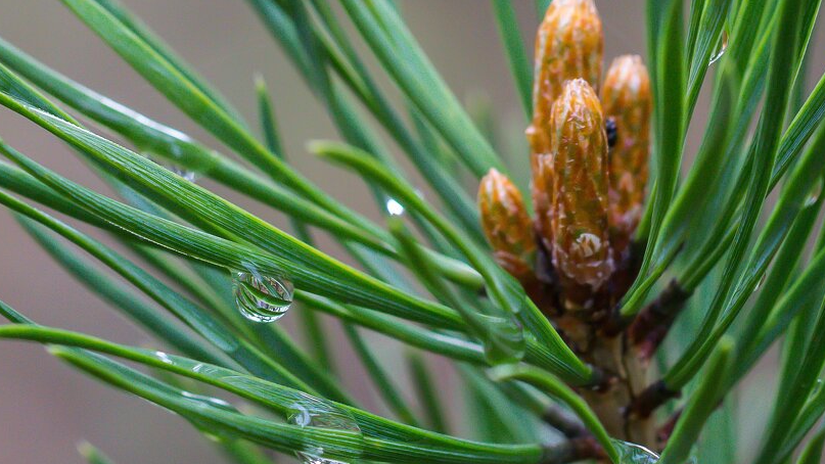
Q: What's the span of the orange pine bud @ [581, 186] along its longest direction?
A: 1.3cm.
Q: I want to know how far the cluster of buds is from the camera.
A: 8.1cm.
